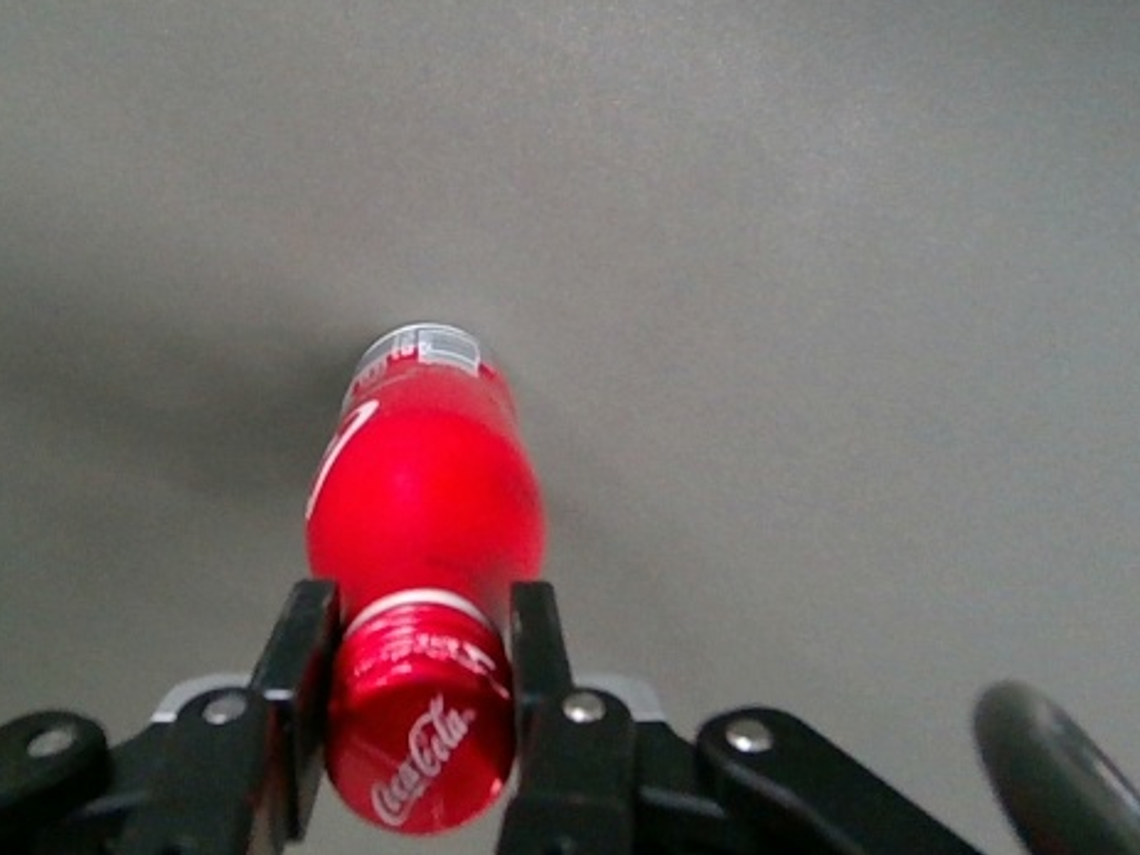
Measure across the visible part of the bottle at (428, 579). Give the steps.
Physical size ≈ 3.5 cm
Opposite edges: (328, 579), (533, 579)
Size in pixels = 533 − 328 = 205 px
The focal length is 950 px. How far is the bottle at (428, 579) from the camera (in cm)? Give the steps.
Depth = focal length × physical size ÷ size in pixels = 950 × 3.5 ÷ 205 = 16.2 cm
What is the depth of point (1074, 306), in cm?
31.6
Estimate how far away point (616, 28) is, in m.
0.287
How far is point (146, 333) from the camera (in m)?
0.288
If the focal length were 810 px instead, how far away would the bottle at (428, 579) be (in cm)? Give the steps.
Depth = focal length × physical size ÷ size in pixels = 810 × 3.5 ÷ 205 = 13.8 cm
